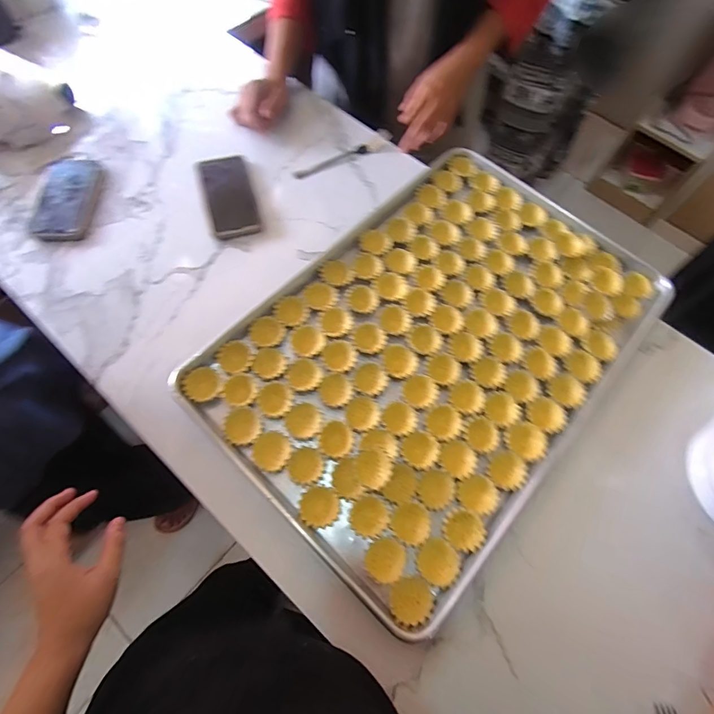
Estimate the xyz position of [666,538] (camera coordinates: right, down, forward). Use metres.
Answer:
(0.358, 0.209, 0.459)

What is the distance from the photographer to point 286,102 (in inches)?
27.32

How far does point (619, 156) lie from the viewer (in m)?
1.653

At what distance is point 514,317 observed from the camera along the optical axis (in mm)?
546

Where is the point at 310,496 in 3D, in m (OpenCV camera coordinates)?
(-0.051, 0.154, 0.440)

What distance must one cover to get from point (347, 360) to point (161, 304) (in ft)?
0.880

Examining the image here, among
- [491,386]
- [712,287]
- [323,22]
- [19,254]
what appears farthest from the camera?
[712,287]

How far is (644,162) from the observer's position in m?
1.621

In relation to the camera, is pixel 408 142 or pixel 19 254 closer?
pixel 19 254

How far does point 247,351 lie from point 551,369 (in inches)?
15.53

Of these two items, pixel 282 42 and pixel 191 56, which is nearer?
pixel 282 42

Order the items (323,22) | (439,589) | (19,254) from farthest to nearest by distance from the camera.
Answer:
(323,22)
(19,254)
(439,589)

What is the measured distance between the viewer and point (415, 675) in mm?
392

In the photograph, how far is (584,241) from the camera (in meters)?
0.592

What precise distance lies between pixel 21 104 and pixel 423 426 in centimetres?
74.9

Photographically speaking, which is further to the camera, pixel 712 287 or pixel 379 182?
pixel 712 287

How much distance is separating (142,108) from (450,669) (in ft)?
3.669

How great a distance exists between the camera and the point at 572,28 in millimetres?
1115

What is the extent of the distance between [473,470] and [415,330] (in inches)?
7.51

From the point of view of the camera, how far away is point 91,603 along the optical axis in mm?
349

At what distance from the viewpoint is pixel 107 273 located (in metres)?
0.554

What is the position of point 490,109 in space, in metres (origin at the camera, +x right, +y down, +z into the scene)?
(0.506, -0.936, 1.503)

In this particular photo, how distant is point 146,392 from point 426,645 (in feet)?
1.389
